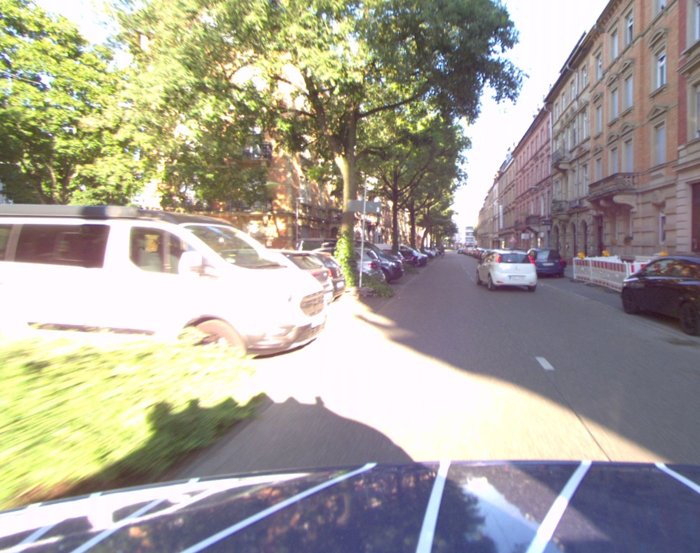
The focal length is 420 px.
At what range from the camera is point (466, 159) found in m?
24.2

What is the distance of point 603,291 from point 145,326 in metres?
14.6

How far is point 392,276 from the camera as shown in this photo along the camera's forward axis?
18060mm

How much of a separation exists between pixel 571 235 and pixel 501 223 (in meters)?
41.8

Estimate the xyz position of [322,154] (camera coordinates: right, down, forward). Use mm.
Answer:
(-888, -4849, 16907)

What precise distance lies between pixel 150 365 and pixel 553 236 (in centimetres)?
3756

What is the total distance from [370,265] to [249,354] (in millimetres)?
10512

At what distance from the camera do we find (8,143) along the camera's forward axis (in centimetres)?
2453

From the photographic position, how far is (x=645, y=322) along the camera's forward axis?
329 inches

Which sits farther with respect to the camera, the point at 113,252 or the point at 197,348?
the point at 113,252

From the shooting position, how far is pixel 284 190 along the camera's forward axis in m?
28.5

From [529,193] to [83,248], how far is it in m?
48.8

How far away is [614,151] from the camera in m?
20.8

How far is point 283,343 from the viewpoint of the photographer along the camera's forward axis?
5639 millimetres

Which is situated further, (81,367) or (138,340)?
(138,340)

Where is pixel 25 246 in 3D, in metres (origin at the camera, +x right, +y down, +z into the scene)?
(-3.77, -0.40, 6.12)

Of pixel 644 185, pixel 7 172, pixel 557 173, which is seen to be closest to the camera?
pixel 644 185

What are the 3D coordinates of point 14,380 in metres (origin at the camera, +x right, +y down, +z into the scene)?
(-2.12, 0.67, 3.40)

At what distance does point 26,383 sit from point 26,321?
3.17m

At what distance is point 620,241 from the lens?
2002cm

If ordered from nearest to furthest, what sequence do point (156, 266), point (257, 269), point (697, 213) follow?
point (156, 266) < point (257, 269) < point (697, 213)

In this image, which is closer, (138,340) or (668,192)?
(138,340)

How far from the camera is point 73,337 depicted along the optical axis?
597 centimetres
